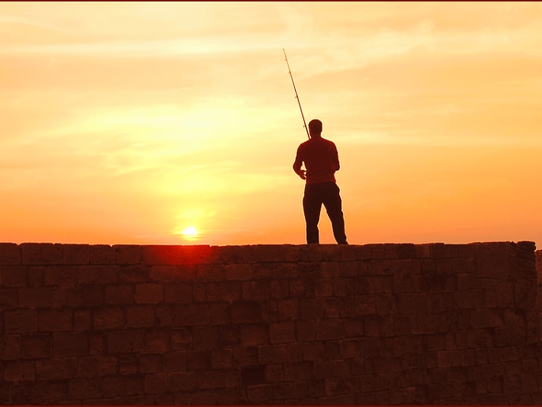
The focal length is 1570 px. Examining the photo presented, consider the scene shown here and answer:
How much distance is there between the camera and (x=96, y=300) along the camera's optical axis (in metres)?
17.4

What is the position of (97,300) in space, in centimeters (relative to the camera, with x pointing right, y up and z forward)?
(-193, -107, 1744)

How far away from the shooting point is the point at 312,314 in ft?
63.3

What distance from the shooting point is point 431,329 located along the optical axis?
67.5 feet

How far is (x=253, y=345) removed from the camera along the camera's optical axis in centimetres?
1870

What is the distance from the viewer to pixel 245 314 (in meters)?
18.6

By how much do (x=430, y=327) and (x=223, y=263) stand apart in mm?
3539

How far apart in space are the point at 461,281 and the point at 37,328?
6.56 m

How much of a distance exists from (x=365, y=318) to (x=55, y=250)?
4600 mm

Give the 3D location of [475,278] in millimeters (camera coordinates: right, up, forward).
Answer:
(2777, -1015, 21389)

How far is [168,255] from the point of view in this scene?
711 inches

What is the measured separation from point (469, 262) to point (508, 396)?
200 cm

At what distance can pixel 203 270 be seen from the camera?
18.3 m

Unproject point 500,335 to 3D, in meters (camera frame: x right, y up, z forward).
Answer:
(3.16, -1.81, 21.65)

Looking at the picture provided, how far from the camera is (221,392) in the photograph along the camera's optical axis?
1836cm

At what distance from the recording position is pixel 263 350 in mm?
18734

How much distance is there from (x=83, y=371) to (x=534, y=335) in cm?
763

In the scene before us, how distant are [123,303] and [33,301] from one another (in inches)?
44.2

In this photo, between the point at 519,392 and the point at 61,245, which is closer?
the point at 61,245

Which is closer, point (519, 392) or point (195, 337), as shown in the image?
point (195, 337)

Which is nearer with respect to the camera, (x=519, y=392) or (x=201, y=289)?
(x=201, y=289)
